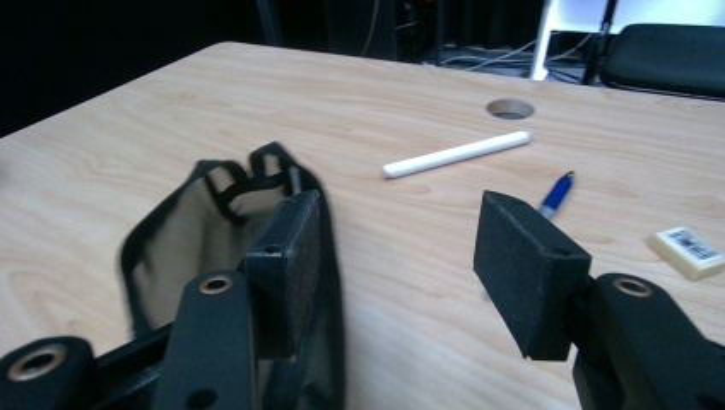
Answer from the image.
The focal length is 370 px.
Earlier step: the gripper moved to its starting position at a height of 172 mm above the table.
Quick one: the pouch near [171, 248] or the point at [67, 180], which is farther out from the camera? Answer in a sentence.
It would be the point at [67, 180].
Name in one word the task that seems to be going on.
Packing
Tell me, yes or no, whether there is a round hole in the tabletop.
Yes, there is.
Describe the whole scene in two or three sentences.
A black two-fingered gripper is held open above a light wood-grain table. An open beige bag with dark trim sits on the left, while a white stick, a blue-tipped pen and a small pale block with a printed label lie on the table. A dark chair and some cables are visible in the background.
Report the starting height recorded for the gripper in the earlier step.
The gripper's recorded starting height was 172 mm.
